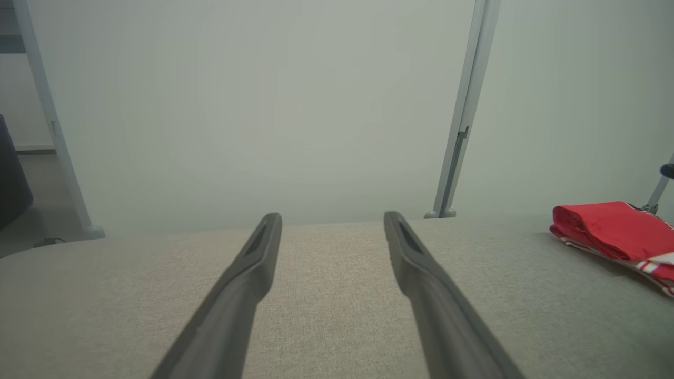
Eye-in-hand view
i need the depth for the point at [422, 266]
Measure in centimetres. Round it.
Close to 8 centimetres.

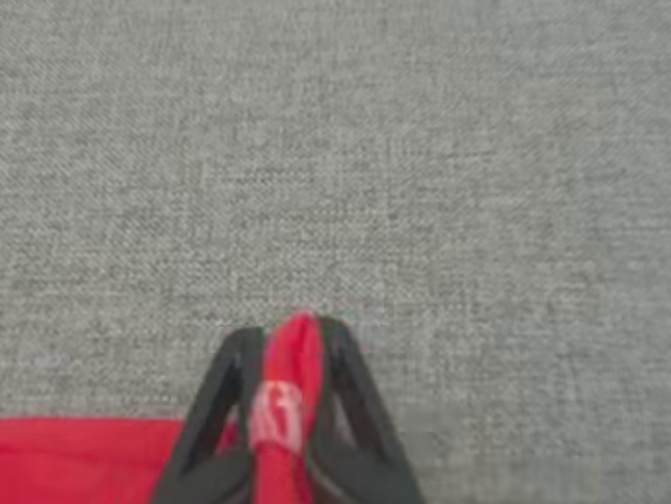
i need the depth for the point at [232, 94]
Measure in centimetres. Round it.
Close to 14 centimetres.

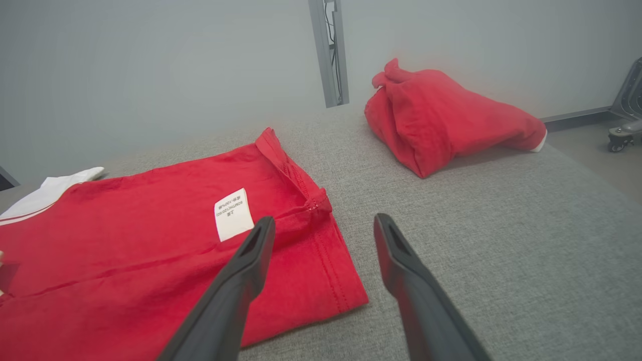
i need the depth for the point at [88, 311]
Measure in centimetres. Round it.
Close to 17 centimetres.

